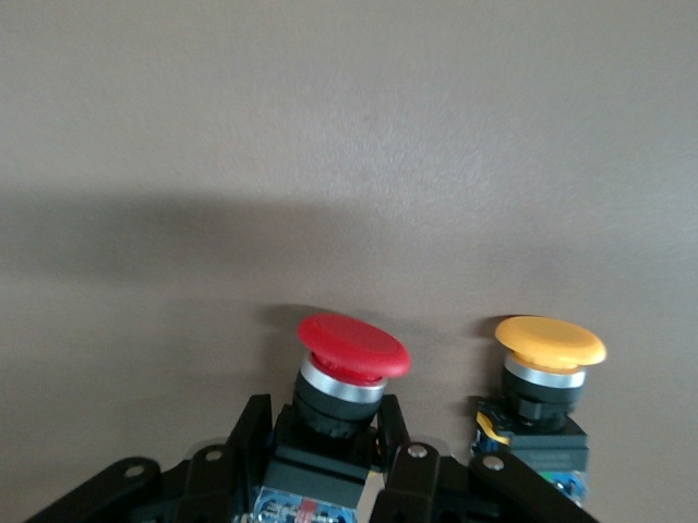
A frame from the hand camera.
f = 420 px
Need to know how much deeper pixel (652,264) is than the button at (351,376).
4.5 centimetres.
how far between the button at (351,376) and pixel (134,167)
10.3 centimetres.
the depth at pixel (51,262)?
14.7 centimetres.
